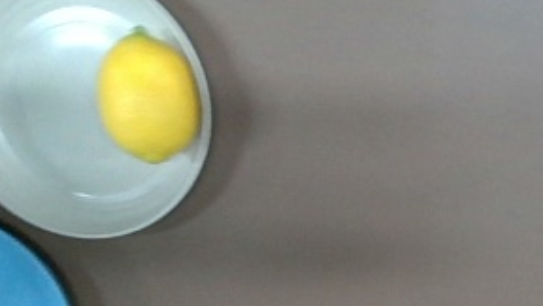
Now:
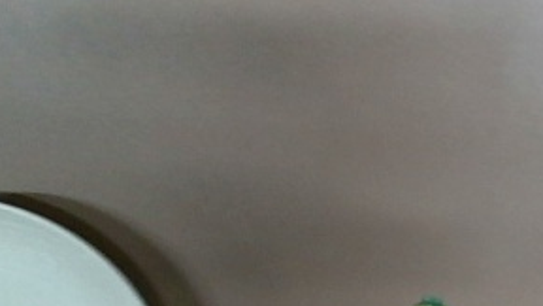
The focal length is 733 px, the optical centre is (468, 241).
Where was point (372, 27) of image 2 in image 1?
out of view
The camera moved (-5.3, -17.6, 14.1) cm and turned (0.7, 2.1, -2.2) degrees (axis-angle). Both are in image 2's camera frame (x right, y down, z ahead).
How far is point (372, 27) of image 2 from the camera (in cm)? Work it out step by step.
In image 1: out of view, so can't triangulate
Estimated depth ≈ 34.4 cm
